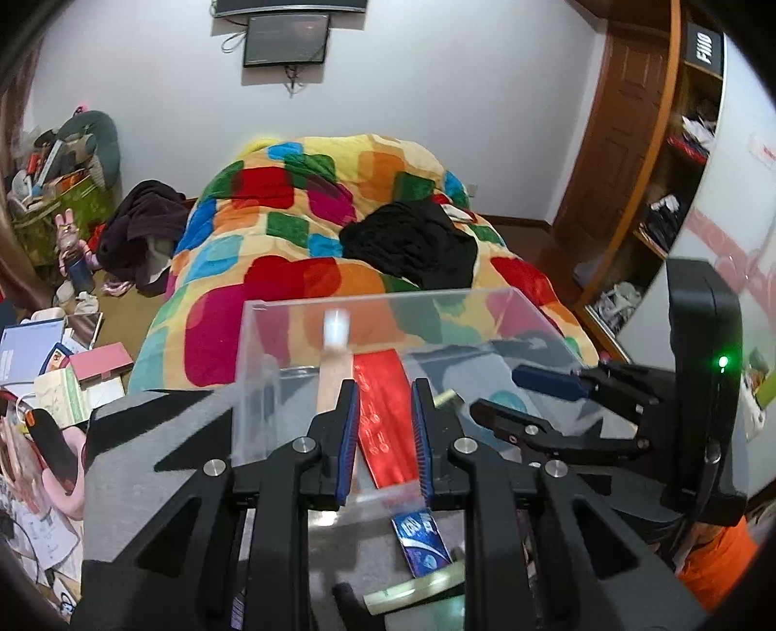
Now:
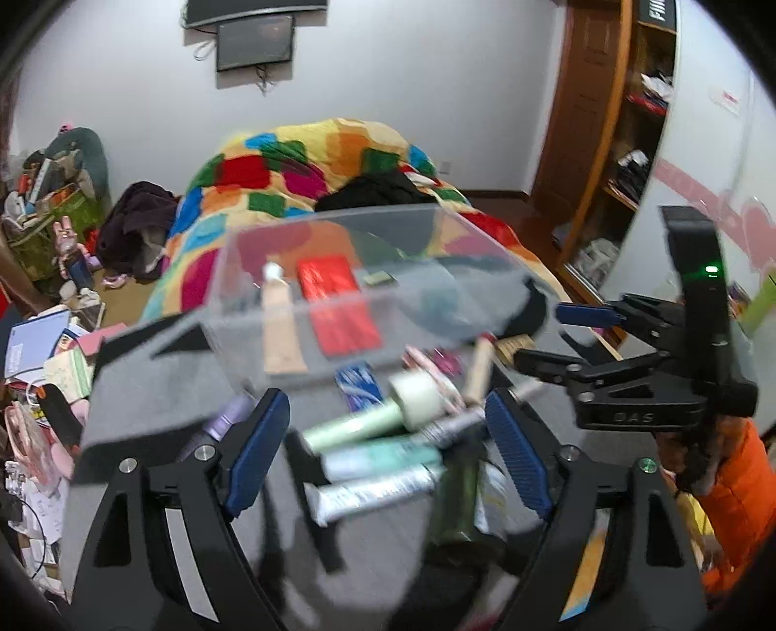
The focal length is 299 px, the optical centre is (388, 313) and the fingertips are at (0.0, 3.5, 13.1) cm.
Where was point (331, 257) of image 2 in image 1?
[378, 352]
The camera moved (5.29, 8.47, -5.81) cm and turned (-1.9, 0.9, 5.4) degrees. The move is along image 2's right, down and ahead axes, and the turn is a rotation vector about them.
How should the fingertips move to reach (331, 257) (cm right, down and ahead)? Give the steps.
Same point in image 1: (378, 352)
Lens distortion: small
With the camera's turn undone = (378, 352) rotated by (1.9, -0.9, -5.4) degrees = (377, 343)
Parallax in y = 343 − 257 = 86 px
Pixels from centre = 343 − 313 = 30 px
Depth = (focal length × move down − pixels from centre × move ahead) / parallax = (299 × 8.47 − 30 × (-5.81)) / 86 = (2532.53 − (-174.3)) / 86 = 2706.83 / 86 = 31.5 cm
Right of the camera ≈ -6.1 cm
Down from the camera ≈ -6.0 cm
From the fingertips = (right, down, depth) − fingertips = (-6.1, -6.0, 31.5) − (0.0, 3.5, 13.1) = (-6.1, -9.5, 18.4) cm
Would the fingertips close on that exact spot? no
